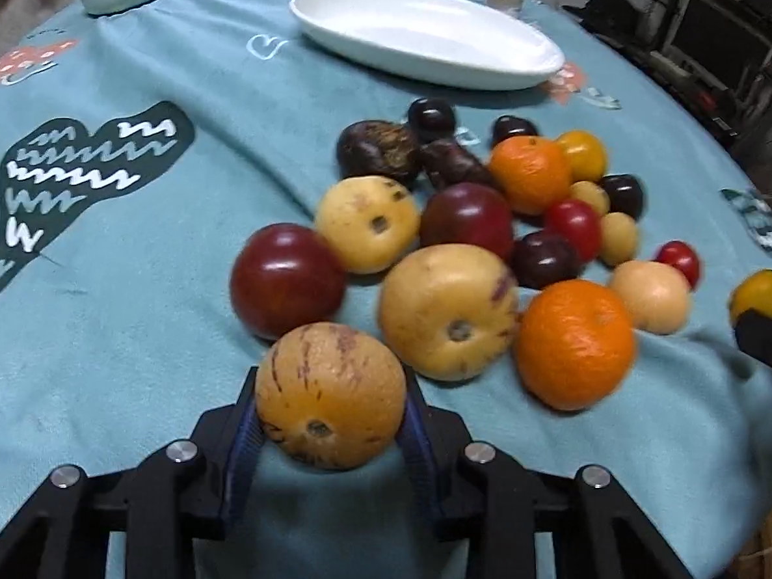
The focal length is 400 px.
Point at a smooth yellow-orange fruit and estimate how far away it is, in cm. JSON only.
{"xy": [330, 385], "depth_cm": 9.0}
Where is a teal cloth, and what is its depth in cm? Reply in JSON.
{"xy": [334, 561], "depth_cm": 9.0}
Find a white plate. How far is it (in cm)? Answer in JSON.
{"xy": [413, 33], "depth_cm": 33.9}
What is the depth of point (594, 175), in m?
0.18
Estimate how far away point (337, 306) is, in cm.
12.6
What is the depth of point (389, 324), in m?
0.12
